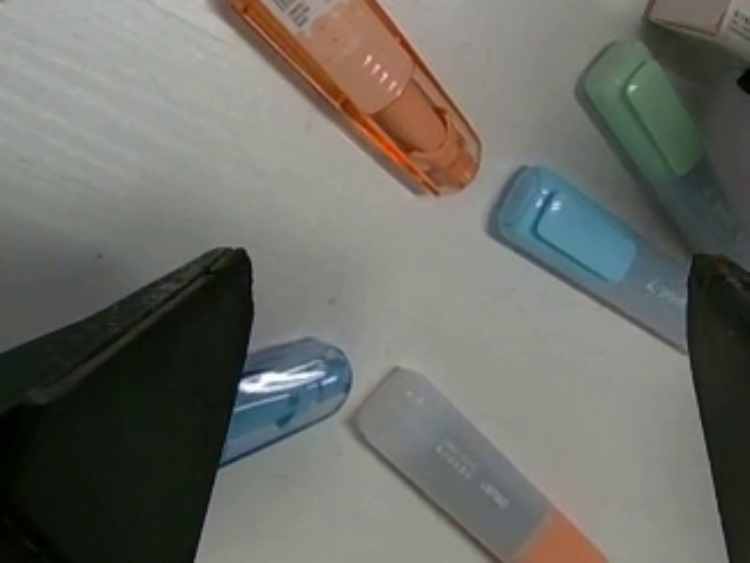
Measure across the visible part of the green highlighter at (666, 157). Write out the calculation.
True size ~ 2.2 cm
Edge pixels: (640, 174), (699, 137)
Size in the image = sqrt((699 - 640)**2 + (174 - 137)**2) = 70 px
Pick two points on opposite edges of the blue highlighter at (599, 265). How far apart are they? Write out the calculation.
True size ~ 2.4 cm
Edge pixels: (584, 290), (626, 223)
Size in the image = sqrt((626 - 584)**2 + (290 - 223)**2) = 79 px
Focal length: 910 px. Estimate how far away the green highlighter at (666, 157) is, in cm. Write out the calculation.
Distance from the camera = focal length * true size / size in the image = 910 * 2.2 / 70 = 28.6 cm
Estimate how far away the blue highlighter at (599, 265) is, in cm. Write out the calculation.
Distance from the camera = focal length * true size / size in the image = 910 * 2.4 / 79 = 27.6 cm
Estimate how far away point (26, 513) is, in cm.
8.0
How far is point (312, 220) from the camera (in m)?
0.24
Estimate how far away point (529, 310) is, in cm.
28.5
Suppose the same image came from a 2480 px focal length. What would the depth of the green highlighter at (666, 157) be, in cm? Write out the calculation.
Distance from the camera = focal length * true size / size in the image = 2480 * 2.2 / 70 = 77.9 cm
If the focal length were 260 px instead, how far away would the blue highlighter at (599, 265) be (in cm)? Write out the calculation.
Distance from the camera = focal length * true size / size in the image = 260 * 2.4 / 79 = 7.9 cm
